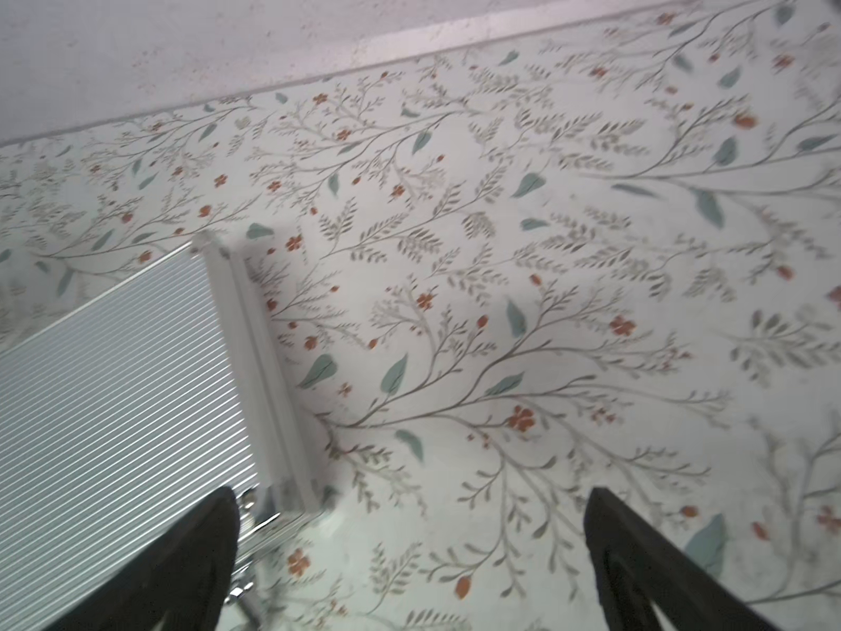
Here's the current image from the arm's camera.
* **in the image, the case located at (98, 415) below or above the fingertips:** above
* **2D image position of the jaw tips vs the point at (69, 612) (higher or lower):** higher
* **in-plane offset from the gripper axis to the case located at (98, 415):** 8 inches to the left, 3 inches down
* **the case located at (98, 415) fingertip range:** 10 inches
